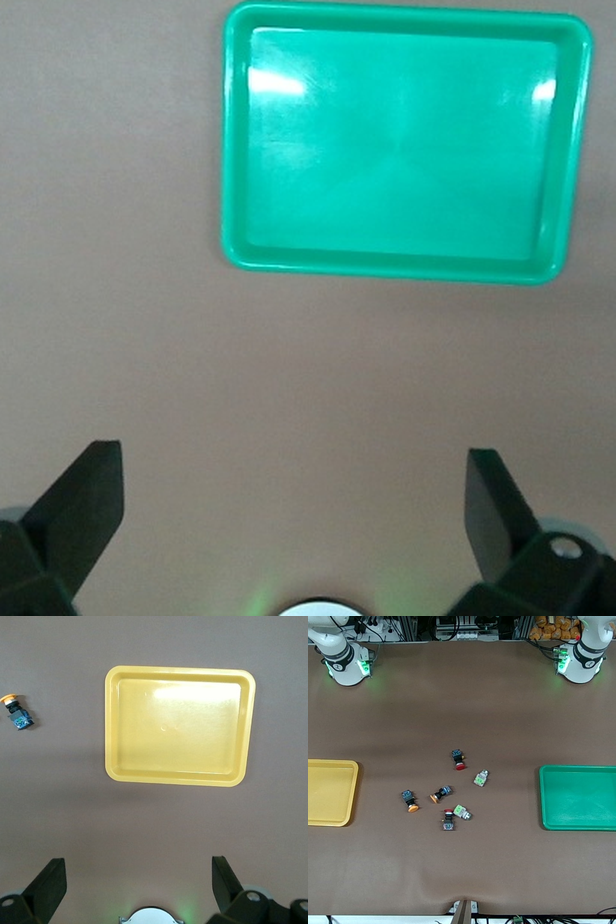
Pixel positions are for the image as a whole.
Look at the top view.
1. what depth is the green tray @ (405, 142) at
Round it.
around 57 cm
2. In the real world, how wide is the green tray @ (405, 142)? Round it.
around 34 cm
